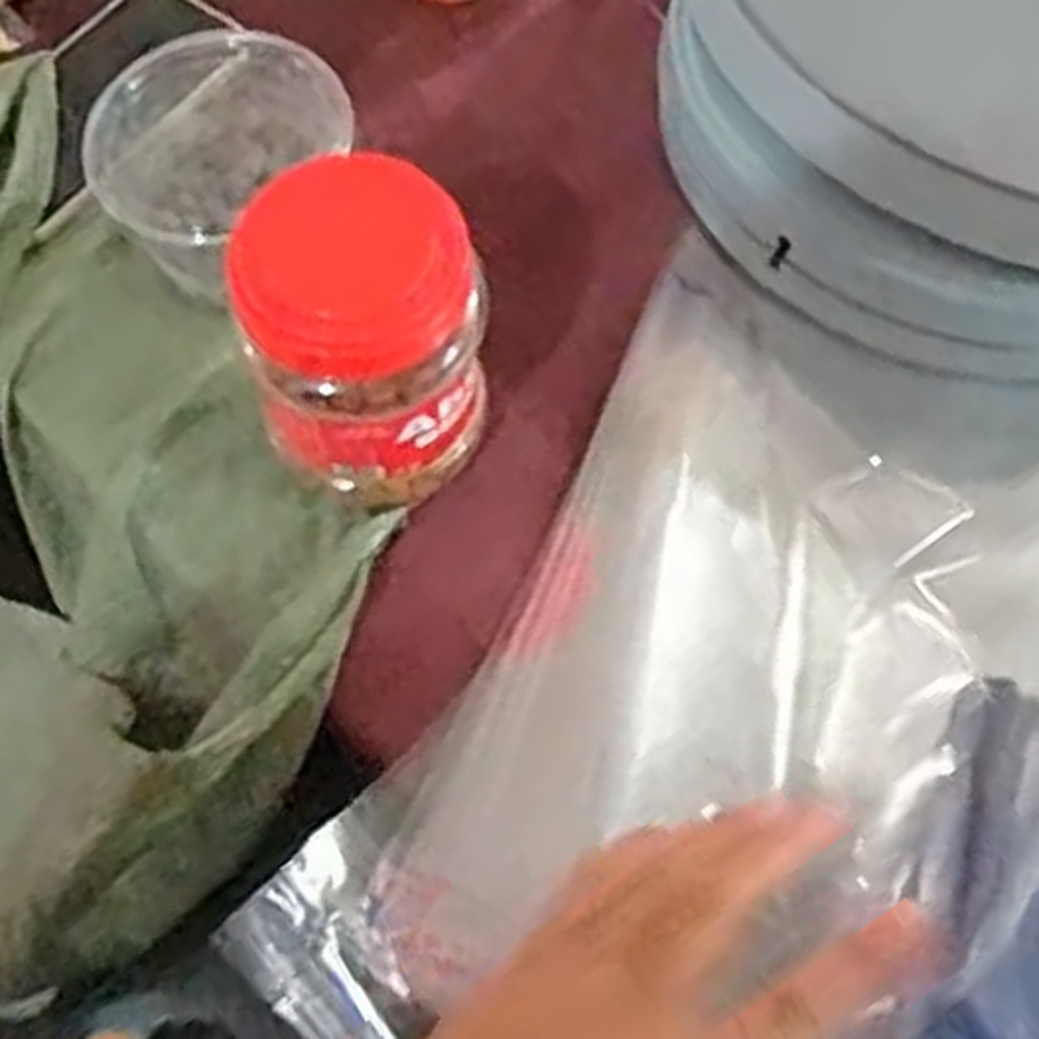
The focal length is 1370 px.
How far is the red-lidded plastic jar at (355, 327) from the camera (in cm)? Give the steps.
Edge pixels: (359, 150), (362, 505)
Real size ≈ 14.0 cm
Size in the image = √((362 − 359)² + (505 − 150)²) = 355 px
Distance = focal length × real size / size in the image = 1370 × 14.0 / 355 = 54.0 cm
